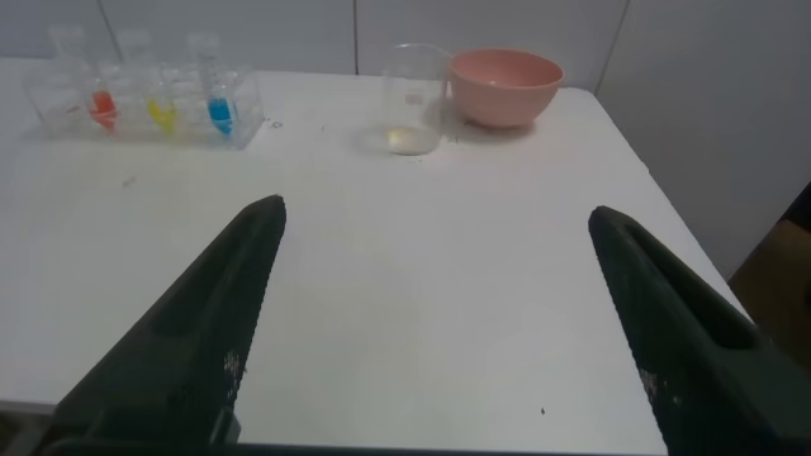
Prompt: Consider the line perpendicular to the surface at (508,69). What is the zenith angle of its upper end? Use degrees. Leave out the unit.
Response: 70

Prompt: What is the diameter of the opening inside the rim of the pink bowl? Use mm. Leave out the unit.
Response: 140

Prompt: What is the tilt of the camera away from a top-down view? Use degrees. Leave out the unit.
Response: 49

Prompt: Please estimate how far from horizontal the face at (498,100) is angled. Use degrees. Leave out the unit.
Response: 73

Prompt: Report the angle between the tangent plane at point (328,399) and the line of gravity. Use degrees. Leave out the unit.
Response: 90

